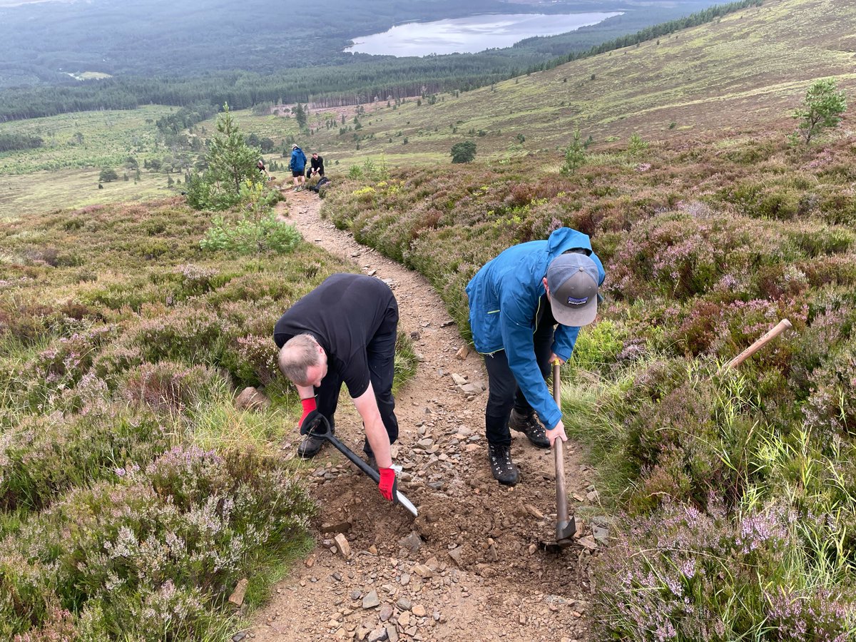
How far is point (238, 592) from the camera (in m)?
3.080
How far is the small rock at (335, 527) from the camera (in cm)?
383.8
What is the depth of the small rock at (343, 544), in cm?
367.6
